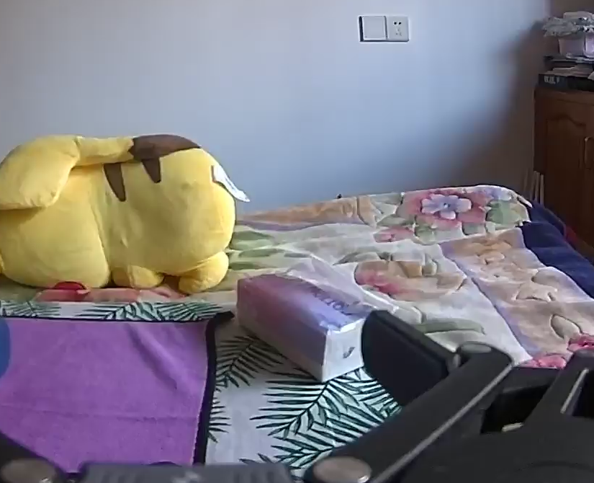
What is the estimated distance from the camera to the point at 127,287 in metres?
0.726

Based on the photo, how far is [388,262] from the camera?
2.656ft

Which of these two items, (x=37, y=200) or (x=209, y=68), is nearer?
(x=37, y=200)

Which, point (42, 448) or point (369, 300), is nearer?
point (42, 448)

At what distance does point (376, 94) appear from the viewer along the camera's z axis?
169.3 centimetres

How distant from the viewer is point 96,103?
161.5 cm

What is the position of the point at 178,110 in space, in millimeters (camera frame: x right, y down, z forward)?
(-377, -421, 1650)

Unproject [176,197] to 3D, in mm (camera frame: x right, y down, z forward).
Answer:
(-163, -59, 709)

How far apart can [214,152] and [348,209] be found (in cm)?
79.9

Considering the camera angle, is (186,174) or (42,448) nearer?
(42,448)

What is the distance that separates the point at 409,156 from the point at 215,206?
3.848 feet

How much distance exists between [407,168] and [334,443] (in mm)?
1473

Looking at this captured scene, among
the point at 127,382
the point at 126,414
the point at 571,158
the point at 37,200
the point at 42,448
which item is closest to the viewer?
the point at 42,448

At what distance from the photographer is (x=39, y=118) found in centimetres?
160.9

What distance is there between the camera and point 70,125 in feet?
5.343

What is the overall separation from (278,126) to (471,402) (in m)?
1.665

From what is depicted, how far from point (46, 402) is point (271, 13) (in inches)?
57.74

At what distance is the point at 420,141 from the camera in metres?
1.751

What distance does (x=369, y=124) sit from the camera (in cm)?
171.8

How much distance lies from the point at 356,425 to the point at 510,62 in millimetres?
1647

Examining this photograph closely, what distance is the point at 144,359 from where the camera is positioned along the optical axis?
0.498 metres

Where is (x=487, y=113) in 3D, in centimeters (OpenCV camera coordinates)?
(67.9, -42.3, 174.3)

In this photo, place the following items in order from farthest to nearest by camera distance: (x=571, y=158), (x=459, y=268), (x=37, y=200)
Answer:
(x=571, y=158)
(x=459, y=268)
(x=37, y=200)
